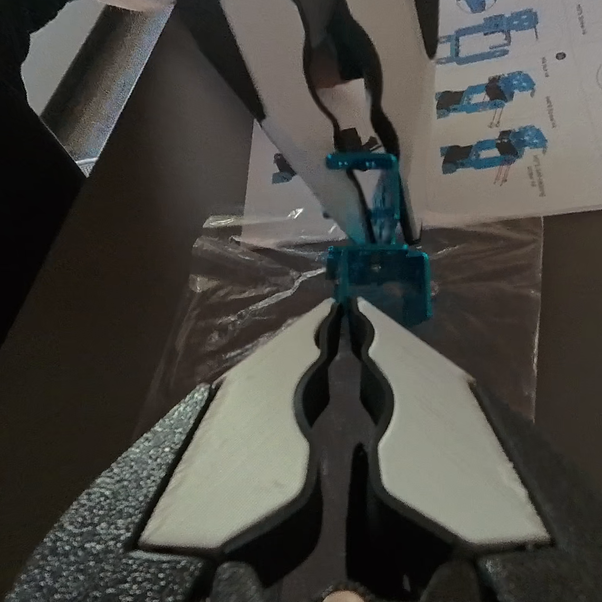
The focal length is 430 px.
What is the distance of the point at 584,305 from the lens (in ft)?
0.561

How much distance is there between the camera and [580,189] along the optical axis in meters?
0.196

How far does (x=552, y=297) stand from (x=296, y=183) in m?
0.148

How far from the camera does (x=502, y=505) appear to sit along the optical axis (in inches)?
2.45

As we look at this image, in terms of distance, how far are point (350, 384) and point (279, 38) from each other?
13.5 centimetres

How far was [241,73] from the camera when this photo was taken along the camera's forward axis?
0.163 m

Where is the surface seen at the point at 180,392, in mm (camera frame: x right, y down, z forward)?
(-57, 46, 211)

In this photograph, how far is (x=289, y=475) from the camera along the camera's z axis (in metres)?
0.072

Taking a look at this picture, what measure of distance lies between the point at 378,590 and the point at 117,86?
2.006 m

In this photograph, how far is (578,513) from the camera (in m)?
0.059

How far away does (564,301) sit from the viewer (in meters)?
0.175

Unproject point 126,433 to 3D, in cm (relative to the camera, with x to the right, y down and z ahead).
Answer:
(-8.2, 6.5, 21.0)

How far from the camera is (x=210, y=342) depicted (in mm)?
219

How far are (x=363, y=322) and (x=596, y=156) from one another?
170 millimetres

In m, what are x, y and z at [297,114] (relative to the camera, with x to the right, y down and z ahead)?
(0.000, -0.066, 0.163)

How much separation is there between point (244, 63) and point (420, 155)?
0.071 metres

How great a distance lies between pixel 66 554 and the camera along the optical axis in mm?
63
